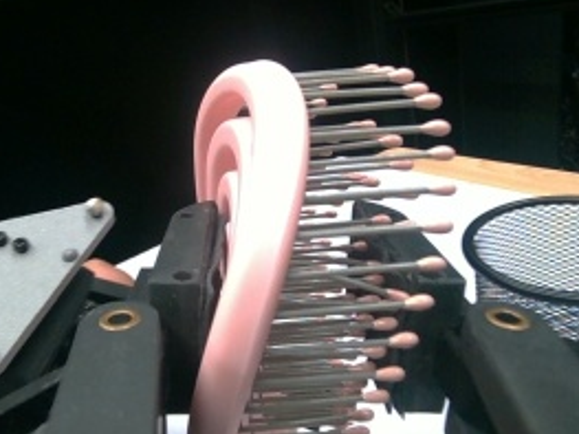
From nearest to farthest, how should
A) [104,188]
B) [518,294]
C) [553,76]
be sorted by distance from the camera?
[518,294] < [104,188] < [553,76]

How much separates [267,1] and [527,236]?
120.8 centimetres

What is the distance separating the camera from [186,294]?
7.1 cm

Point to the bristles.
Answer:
(373,181)

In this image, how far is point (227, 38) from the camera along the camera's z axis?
49.15 inches

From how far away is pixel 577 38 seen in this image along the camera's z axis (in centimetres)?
165.6

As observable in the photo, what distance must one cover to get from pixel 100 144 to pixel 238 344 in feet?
3.786

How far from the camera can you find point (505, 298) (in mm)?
211

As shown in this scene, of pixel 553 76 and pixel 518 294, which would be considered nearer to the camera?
pixel 518 294

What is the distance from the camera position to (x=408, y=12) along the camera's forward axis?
1.366 meters

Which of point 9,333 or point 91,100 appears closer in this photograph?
point 9,333

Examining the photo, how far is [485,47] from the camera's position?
150.8 cm

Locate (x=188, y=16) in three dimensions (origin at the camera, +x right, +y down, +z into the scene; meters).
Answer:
(-0.254, -0.500, 1.164)

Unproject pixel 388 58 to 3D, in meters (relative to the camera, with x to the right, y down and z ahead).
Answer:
(0.287, -0.466, 1.430)

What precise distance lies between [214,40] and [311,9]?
1.077 ft

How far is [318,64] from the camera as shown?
1446mm

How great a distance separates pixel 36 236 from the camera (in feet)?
0.435

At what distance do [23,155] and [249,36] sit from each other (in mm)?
660
